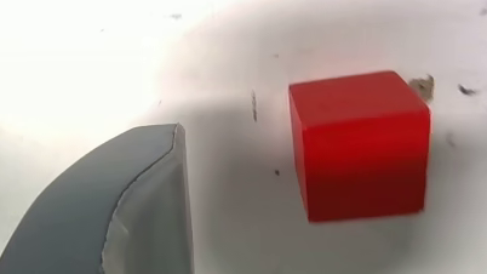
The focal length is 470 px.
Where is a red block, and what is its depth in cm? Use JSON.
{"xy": [360, 126], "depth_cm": 15.2}
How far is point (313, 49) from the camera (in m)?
0.180
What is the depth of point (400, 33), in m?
0.174
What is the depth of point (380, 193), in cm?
16.2
